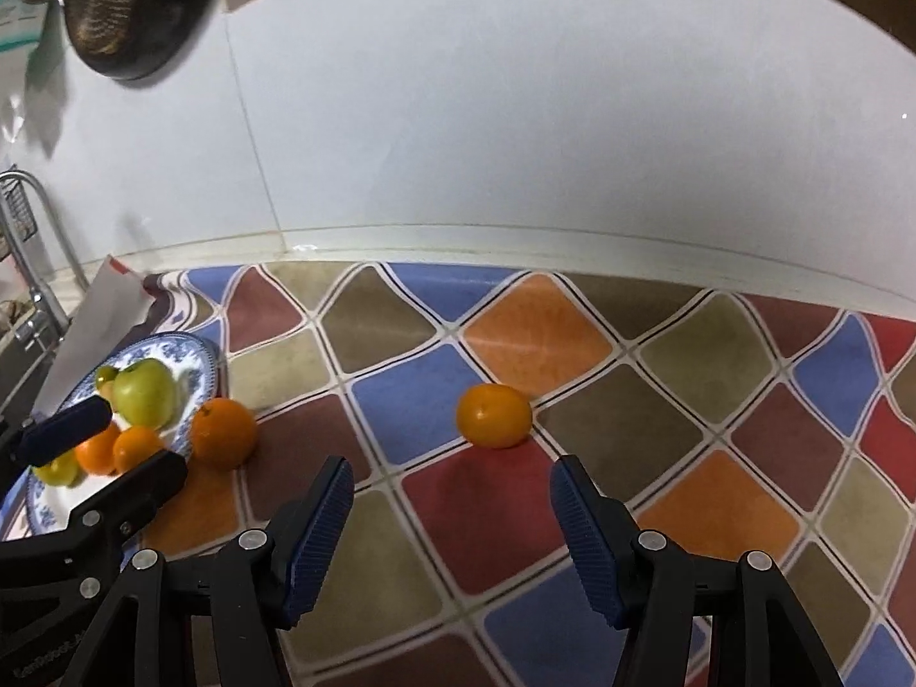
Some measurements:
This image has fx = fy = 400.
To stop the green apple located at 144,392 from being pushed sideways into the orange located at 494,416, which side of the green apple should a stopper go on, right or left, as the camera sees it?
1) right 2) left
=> 1
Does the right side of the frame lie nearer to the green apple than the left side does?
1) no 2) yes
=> 1
